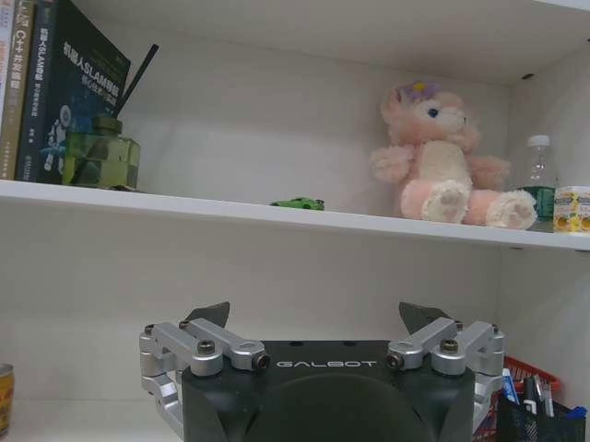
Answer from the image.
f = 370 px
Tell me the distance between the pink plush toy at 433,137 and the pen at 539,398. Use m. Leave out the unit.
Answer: 0.424
